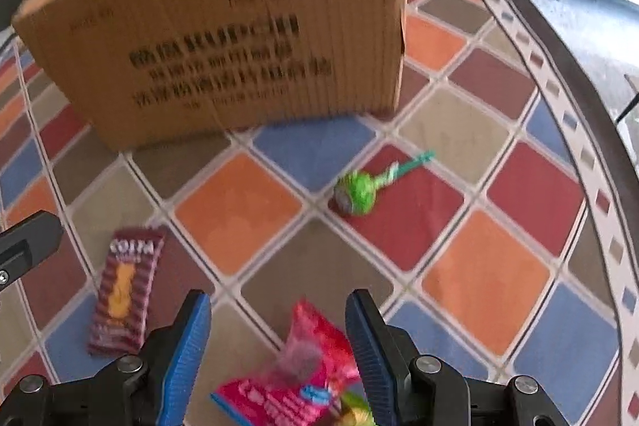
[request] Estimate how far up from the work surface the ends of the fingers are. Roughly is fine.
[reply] about 0.06 m
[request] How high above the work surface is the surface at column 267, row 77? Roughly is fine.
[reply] about 0.05 m
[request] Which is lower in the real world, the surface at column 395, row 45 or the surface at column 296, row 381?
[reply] the surface at column 296, row 381
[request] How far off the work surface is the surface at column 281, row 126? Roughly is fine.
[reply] about 0.00 m
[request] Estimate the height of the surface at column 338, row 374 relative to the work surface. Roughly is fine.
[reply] about 0.02 m
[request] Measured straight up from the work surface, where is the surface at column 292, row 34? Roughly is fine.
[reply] about 0.08 m
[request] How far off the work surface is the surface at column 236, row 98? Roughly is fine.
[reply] about 0.04 m
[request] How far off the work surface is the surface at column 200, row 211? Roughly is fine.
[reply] about 0.00 m
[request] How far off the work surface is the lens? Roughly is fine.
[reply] about 0.19 m
